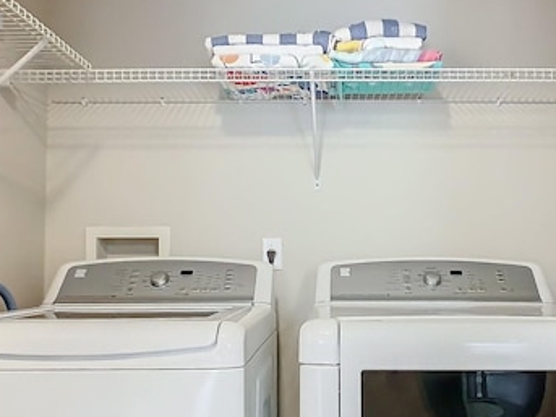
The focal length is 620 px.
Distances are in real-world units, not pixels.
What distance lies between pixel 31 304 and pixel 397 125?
1.32 m

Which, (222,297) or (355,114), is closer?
(222,297)

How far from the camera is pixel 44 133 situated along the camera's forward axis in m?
2.14

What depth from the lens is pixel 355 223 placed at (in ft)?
6.79

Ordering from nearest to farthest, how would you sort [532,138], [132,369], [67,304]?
[132,369] → [67,304] → [532,138]

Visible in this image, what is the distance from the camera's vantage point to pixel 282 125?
2.11 meters

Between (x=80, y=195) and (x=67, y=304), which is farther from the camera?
(x=80, y=195)

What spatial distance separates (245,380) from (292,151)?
1.07 meters

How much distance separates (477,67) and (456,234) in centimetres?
56

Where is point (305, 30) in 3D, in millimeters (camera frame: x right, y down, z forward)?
(96, -591, 2167)

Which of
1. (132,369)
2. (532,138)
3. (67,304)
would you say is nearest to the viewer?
(132,369)

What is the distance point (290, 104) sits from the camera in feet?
6.92

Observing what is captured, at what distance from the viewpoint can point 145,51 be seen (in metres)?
2.19

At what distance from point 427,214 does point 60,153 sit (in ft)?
4.06

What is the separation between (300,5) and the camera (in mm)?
2172

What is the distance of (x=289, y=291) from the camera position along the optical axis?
2057 mm

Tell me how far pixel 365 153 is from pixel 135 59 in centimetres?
83

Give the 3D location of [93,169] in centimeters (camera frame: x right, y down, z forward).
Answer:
(-61, -12, 215)

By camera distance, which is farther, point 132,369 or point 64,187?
point 64,187

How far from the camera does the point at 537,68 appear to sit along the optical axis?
2003mm

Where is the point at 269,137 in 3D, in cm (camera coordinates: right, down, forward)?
(-2, -23, 211)

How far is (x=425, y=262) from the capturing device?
5.99ft

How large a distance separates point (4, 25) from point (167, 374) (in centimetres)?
102
